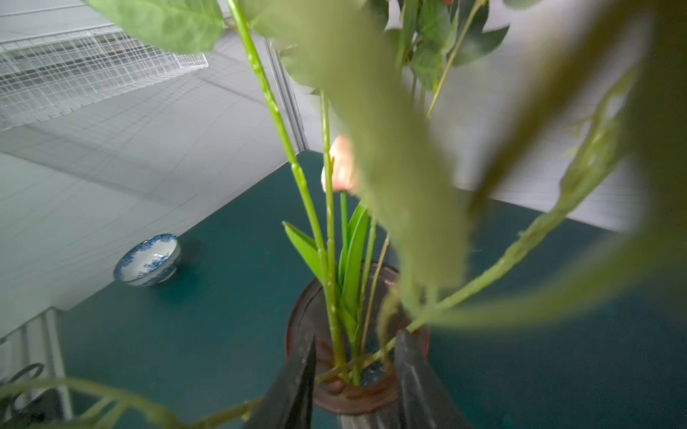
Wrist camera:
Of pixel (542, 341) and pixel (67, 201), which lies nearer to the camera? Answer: pixel (542, 341)
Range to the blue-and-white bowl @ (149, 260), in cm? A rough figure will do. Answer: 55 cm
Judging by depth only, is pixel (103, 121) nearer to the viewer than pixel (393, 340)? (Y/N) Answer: N
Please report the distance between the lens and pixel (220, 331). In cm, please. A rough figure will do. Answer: 43 cm
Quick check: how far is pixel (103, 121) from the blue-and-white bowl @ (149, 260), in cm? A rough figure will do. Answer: 29 cm
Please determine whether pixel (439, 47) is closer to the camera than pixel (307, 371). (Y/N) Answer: N
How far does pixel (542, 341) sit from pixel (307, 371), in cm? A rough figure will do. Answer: 39 cm
